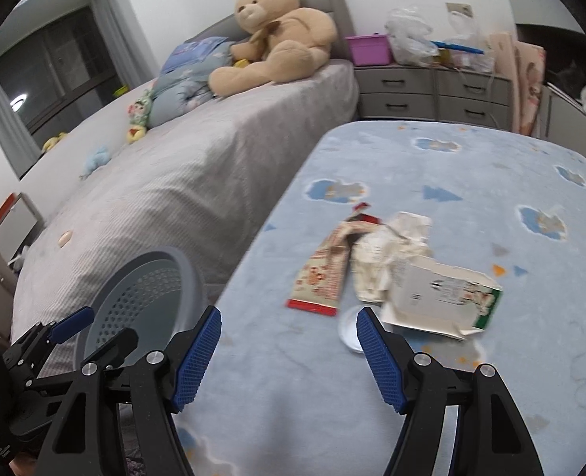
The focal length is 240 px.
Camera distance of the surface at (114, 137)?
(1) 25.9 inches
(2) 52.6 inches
(2)
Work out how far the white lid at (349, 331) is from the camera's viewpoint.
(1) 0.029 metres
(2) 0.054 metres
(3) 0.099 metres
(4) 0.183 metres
(4)
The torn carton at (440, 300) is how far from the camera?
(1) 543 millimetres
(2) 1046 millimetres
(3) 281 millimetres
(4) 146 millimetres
(4)
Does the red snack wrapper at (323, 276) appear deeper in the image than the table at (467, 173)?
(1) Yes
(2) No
(2)
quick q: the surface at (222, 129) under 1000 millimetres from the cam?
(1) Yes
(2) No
(1)
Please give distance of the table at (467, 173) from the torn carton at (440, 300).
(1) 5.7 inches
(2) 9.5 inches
(2)
